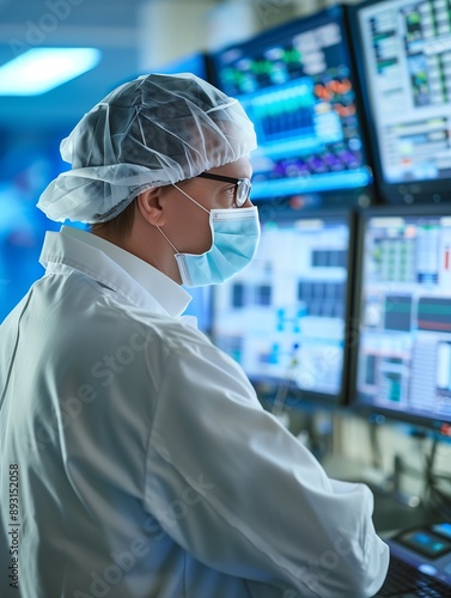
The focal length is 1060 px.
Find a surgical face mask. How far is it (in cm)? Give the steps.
Location: (223, 246)
Edges: (186, 285), (256, 208)
Size in pixels = √((256 − 186)² + (285 − 208)²) = 104 px
Physical size ≈ 13.9 cm
Distance = focal length × physical size / size in pixels = 1060 × 13.9 / 104 = 141.7 cm
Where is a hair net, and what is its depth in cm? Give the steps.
Location: (145, 145)
Edges: (40, 197), (236, 99)
Size in pixels = √((236 − 40)² + (197 − 99)²) = 219 px
Physical size ≈ 27.4 cm
Distance = focal length × physical size / size in pixels = 1060 × 27.4 / 219 = 132.6 cm
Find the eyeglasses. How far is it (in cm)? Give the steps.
Location: (238, 188)
Edges: (202, 172), (248, 194)
Size in pixels = √((248 − 202)² + (194 − 172)²) = 51 px
Physical size ≈ 6.6 cm
Distance = focal length × physical size / size in pixels = 1060 × 6.6 / 51 = 137.2 cm
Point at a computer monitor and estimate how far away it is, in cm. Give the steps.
Location: (302, 111)
Edges: (278, 28), (328, 205)
Size in pixels = √((328 − 278)² + (205 − 28)²) = 184 px
Physical size ≈ 32.3 cm
Distance = focal length × physical size / size in pixels = 1060 × 32.3 / 184 = 186.1 cm
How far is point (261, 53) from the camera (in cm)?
189.9
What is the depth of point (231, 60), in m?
1.973
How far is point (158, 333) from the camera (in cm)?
118.3
